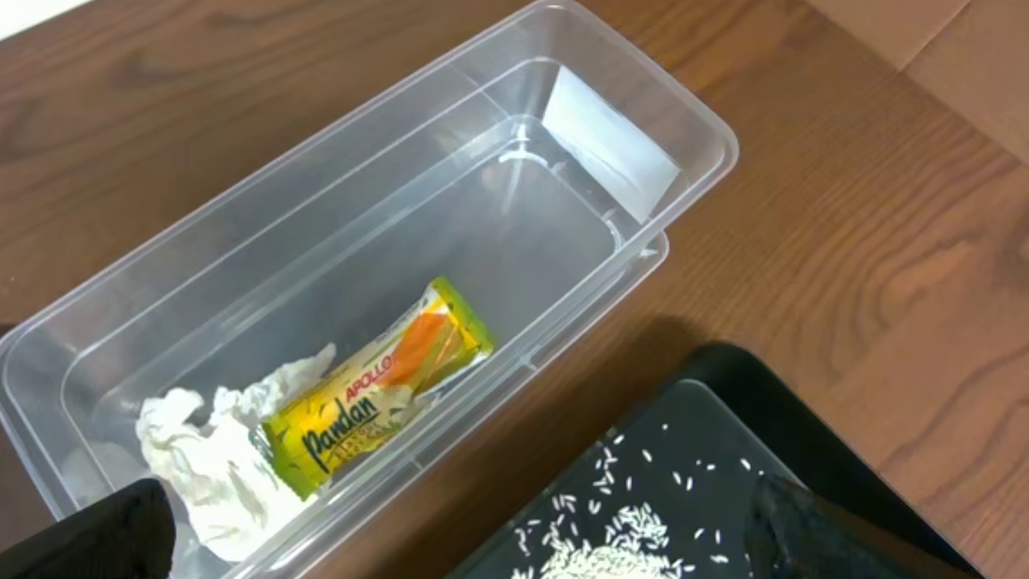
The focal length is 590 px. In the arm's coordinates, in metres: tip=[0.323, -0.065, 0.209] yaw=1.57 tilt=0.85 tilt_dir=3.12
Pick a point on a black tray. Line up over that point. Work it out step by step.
Black tray: at (724, 428)
Spot straight below the gripper: (436, 565)
Offset right in the picture ≈ 0.158 m
Offset up in the picture ≈ 0.071 m
Picture right, in the arm's axes = (cos(yaw), sin(yaw)) = (cos(1.57), sin(1.57)) = (0.001, 1.000)
Picture up, in the arm's axes = (-sin(yaw), cos(yaw)) = (-1.000, 0.001)
Move = offset right × picture right + offset up × picture up = 0.158 × (0.001, 1.000) + 0.071 × (-1.000, 0.001) = (-0.071, 0.158) m
New position = tip + move = (0.323, -0.065) + (-0.071, 0.158) = (0.252, 0.093) m
Distance to move = √((-0.071)² + 0.158²) = 0.173 m
Lined up before the move (within 0.02 m)? 0.173 ≥ 0.02, so no
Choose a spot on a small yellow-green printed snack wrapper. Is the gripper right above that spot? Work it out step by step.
Small yellow-green printed snack wrapper: at (351, 412)
Spot straight below the gripper: (436, 565)
Offset right in the picture ≈ -0.046 m
Offset up in the picture ≈ 0.072 m
Picture right, in the arm's axes = (cos(yaw), sin(yaw)) = (cos(1.57), sin(1.57)) = (0.001, 1.000)
Picture up, in the arm's axes = (-sin(yaw), cos(yaw)) = (-1.000, 0.001)
Move = offset right × picture right + offset up × picture up = -0.046 × (0.001, 1.000) + 0.072 × (-1.000, 0.001) = (-0.072, -0.046) m
New position = tip + move = (0.323, -0.065) + (-0.072, -0.046) = (0.251, -0.111) m
Distance to move = √((-0.072)² + (-0.046)²) = 0.085 m
Lined up (within 0.02 m)? 0.085 ≥ 0.02, so no
